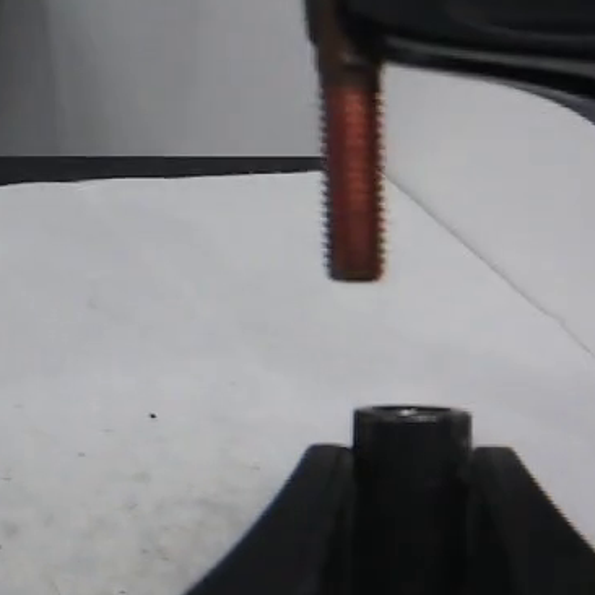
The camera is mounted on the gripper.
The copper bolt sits 11 cm from the camera.
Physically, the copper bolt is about 3 cm in length.
